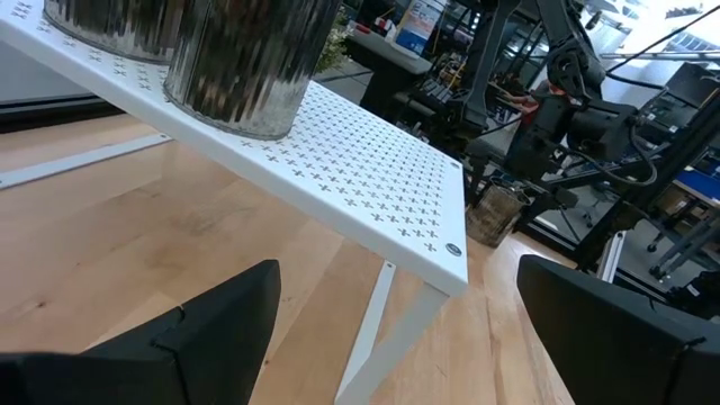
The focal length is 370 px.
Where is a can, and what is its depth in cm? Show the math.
Location: (251, 43)
Opposite edges: (179, 36), (312, 74)
Apparent size = √((312 - 179)² + (74 - 36)²) = 138 px
True size ≈ 7.1 cm
Distance = focal length × true size / apparent size = 370 × 7.1 / 138 = 19.0 cm
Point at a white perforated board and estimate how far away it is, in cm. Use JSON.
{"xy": [368, 180], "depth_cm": 23.0}
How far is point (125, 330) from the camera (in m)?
0.230
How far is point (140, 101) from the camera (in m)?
0.188
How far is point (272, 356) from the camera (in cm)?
26.1
